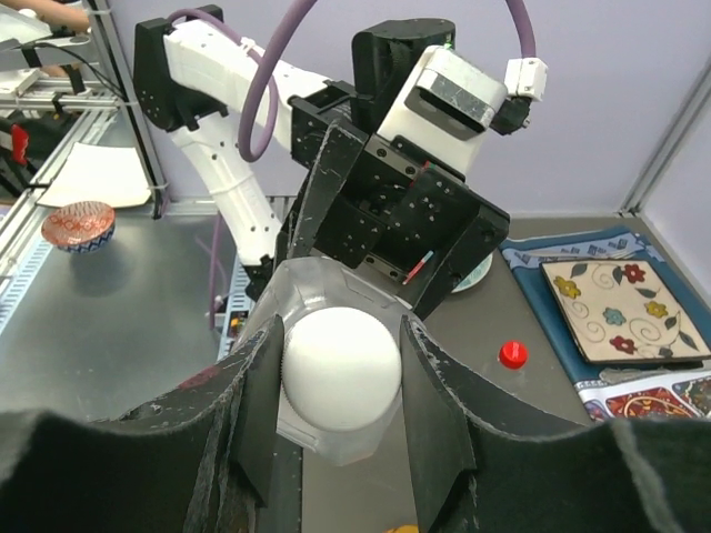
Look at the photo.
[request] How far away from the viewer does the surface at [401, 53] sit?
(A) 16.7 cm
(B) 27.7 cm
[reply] B
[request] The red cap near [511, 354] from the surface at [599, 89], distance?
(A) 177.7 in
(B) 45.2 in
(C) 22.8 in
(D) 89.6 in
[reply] C
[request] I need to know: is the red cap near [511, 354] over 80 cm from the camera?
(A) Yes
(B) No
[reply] B
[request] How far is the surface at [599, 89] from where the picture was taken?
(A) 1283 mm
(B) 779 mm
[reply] B
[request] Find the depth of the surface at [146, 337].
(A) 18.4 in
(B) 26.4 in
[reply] B
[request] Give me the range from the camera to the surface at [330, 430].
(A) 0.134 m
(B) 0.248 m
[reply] A
